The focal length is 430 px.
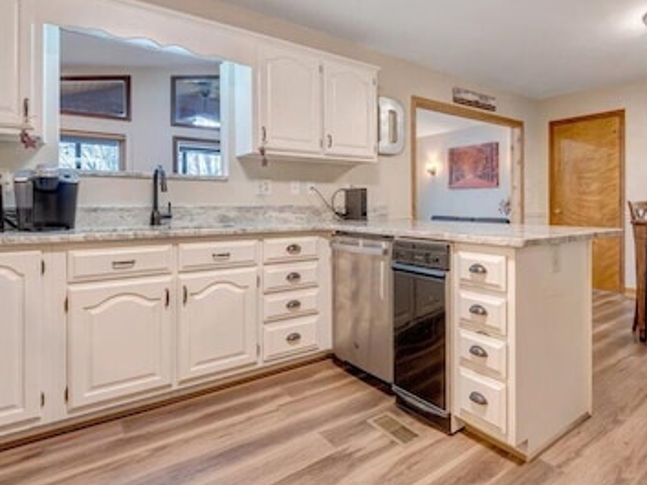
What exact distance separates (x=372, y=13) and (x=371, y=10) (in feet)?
0.18

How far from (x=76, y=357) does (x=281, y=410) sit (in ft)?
2.93

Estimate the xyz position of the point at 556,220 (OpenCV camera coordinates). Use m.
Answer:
(2.82, -0.26, 4.64)

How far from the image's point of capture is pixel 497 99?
4331mm

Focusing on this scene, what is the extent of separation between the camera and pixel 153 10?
2418mm

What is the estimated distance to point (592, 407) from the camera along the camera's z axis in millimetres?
1901

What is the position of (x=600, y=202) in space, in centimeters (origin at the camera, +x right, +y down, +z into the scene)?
(307, -44, 415)

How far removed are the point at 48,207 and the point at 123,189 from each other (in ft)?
1.49

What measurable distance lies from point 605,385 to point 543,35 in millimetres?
2506

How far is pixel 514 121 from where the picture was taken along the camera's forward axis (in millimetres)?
4492

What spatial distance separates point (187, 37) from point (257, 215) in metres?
1.14

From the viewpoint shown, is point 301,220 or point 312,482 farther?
point 301,220

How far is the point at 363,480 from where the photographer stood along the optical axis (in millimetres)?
1610

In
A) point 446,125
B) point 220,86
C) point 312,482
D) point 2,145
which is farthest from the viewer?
point 446,125

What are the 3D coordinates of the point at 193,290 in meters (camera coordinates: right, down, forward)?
(-0.59, 0.22, 2.31)

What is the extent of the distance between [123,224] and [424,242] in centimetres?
171

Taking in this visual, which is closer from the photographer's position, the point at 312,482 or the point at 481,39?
the point at 312,482

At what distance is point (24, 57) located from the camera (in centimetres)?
218

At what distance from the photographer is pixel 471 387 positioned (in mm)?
1722

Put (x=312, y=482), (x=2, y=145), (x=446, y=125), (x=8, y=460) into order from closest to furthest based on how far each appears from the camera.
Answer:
(x=312, y=482)
(x=8, y=460)
(x=2, y=145)
(x=446, y=125)

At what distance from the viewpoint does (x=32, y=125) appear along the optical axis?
2.21 meters

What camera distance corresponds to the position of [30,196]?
2.25 m

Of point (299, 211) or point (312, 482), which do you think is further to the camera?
point (299, 211)
